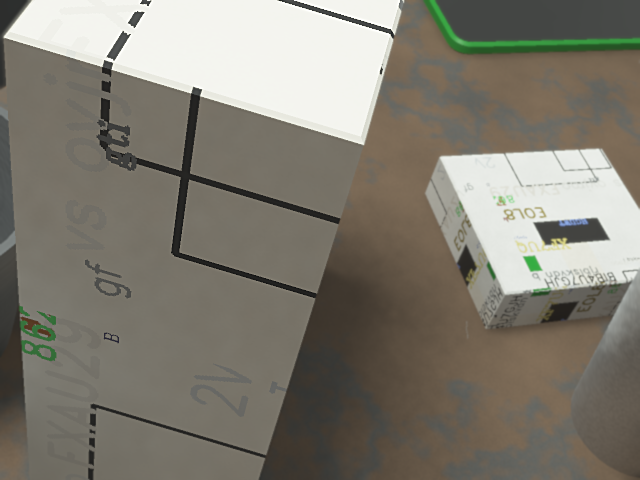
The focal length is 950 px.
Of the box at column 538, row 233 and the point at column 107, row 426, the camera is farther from the box at column 538, row 233.
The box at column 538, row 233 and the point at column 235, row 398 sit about 9.2 inches from each other.
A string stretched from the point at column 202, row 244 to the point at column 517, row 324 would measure 10.1 inches.
